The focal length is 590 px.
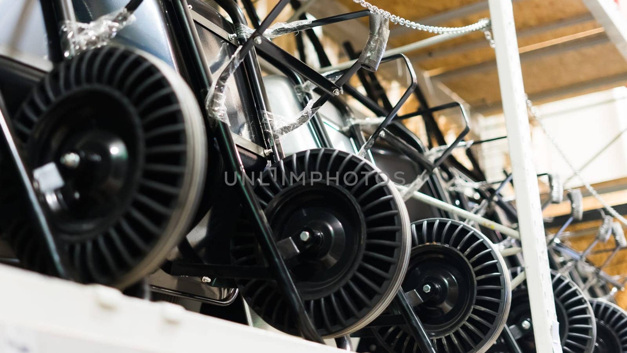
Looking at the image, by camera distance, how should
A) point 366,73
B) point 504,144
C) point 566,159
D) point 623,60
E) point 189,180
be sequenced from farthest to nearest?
point 504,144
point 623,60
point 366,73
point 566,159
point 189,180

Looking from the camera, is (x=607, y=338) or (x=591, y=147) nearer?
(x=607, y=338)

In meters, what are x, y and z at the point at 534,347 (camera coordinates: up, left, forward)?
(-0.55, -0.71, 1.89)

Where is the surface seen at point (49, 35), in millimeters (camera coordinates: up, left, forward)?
(177, 333, 742)

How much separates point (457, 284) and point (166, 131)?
0.88 metres

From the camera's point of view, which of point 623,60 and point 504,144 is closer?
point 623,60

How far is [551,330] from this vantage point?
1.23m

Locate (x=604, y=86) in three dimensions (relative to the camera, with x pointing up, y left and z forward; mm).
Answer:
(478, -1550, 3135)

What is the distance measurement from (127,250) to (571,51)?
2789 mm

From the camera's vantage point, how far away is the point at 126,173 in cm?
58

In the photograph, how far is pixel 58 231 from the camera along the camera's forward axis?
0.58 m

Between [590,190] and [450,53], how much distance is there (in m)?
1.02

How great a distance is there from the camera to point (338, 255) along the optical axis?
0.91 meters

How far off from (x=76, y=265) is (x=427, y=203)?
1322mm

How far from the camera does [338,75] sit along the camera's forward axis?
1447 mm

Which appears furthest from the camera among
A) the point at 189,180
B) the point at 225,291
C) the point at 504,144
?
the point at 504,144

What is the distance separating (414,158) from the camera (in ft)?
4.97

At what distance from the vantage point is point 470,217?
1.59 meters

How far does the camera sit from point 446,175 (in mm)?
2520

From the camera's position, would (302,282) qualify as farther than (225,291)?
No

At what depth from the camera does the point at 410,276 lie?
1.32 meters

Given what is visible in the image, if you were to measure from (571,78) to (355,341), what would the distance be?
2027 mm

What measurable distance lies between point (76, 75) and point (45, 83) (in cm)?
4
